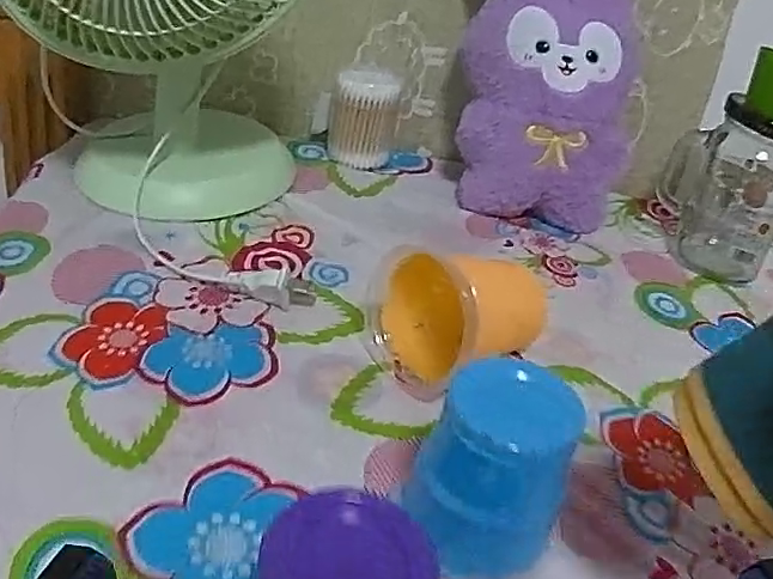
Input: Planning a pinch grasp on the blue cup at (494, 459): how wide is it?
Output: 0.059 m
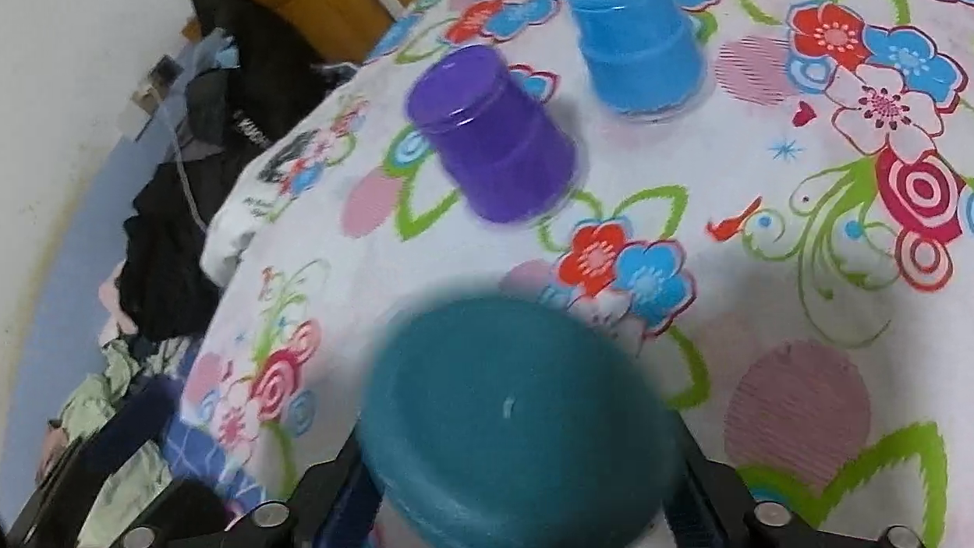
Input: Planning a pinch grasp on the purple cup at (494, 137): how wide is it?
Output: 0.055 m
